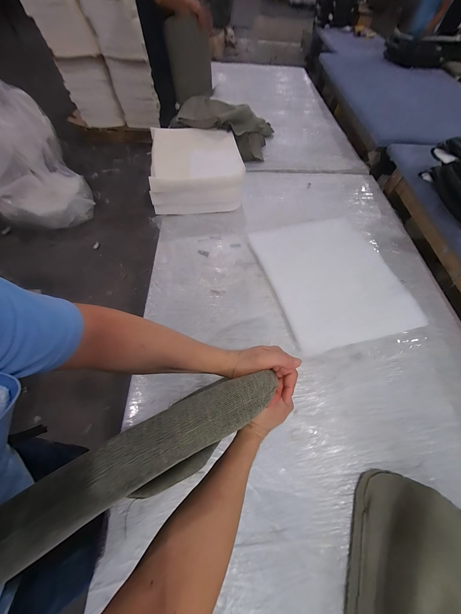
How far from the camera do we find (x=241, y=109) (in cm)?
105.8

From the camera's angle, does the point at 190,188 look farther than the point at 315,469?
Yes

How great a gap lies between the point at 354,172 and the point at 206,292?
121.0cm

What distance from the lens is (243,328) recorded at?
0.720m

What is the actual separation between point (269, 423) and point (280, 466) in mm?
295

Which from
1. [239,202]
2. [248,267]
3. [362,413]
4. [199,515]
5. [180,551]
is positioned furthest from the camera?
[239,202]

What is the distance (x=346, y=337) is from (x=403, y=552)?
1.651 ft

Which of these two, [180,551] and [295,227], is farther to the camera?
[295,227]

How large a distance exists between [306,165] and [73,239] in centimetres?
193.4

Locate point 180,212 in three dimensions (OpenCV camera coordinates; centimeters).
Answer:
(-24.0, -45.8, 97.7)

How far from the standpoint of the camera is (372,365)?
67.2cm

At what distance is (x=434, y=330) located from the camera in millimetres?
713

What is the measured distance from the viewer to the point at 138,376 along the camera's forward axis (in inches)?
25.34

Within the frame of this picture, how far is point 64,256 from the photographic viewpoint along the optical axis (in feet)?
5.524

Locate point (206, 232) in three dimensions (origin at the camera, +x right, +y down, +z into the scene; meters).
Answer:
(-0.111, -0.347, 0.941)

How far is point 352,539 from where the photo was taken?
476 mm

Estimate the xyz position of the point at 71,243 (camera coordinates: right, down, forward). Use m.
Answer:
(-1.371, -0.549, 1.739)

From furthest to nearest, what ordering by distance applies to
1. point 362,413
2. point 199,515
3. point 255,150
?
1. point 255,150
2. point 362,413
3. point 199,515

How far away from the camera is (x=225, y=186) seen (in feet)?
2.983

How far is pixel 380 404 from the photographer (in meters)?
0.630

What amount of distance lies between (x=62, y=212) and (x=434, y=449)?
8.649 ft

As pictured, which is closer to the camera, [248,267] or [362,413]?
[362,413]

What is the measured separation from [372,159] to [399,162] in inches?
7.08
